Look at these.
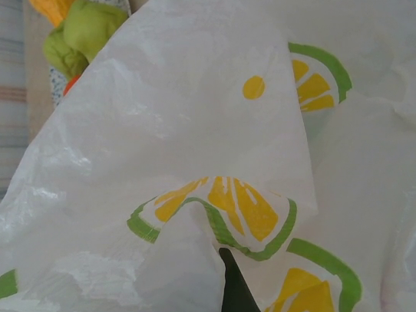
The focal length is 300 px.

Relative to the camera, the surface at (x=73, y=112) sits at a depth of 20.0 cm.
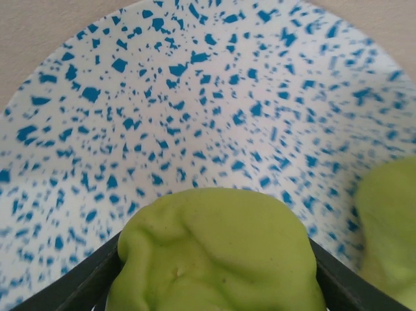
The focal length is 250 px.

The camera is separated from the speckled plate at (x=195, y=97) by 13.0 cm.
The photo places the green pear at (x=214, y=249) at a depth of 6.7 cm.
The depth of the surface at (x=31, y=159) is 11.8 cm.
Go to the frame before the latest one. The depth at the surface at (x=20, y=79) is 69.9 cm.
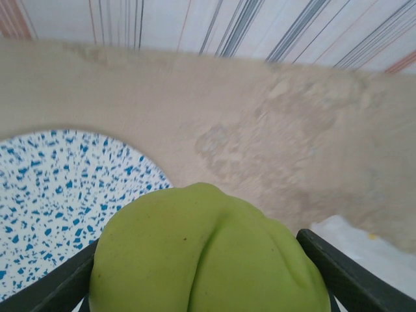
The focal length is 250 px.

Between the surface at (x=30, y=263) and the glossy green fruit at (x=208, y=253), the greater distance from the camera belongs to the surface at (x=30, y=263).
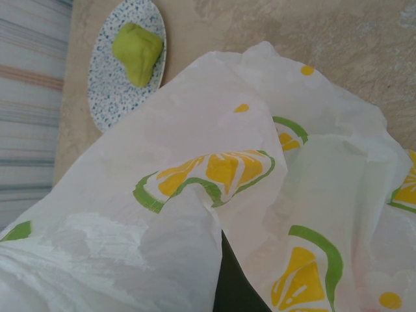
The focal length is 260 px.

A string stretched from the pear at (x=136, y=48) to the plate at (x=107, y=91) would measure 18.1 cm.
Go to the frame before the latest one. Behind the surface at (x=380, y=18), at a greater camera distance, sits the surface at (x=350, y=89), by 9.0 cm.
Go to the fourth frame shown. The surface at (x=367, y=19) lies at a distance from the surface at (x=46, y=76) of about 74.8 cm.
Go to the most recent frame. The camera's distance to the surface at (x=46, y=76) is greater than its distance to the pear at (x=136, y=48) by 33.2 cm.
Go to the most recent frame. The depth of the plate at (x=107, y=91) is 51.0 cm.
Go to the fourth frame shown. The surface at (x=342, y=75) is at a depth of 24.3 cm.
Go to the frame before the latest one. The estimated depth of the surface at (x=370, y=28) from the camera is 36.6 cm.
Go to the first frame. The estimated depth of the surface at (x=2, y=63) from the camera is 67.3 cm.
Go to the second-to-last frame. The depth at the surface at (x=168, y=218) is 7.2 cm.
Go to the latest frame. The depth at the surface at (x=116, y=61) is 49.4 cm.
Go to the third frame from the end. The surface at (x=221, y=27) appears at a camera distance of 12.7 cm.
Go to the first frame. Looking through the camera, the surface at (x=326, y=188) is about 18.9 cm away.
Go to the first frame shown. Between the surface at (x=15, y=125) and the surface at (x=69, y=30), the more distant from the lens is the surface at (x=15, y=125).
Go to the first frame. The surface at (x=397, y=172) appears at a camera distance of 17.7 cm.
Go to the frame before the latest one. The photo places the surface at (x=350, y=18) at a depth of 34.2 cm.
